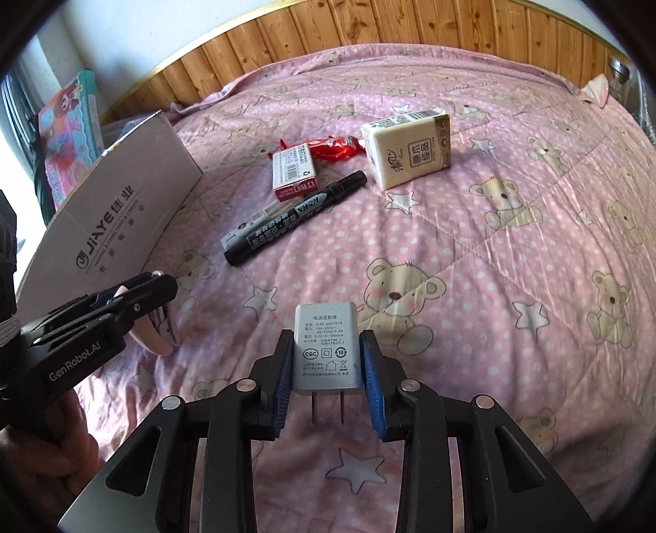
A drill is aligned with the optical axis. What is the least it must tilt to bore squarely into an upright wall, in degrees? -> 54
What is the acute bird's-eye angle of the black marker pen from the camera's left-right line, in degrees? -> 30
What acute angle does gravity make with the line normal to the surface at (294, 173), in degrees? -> 1
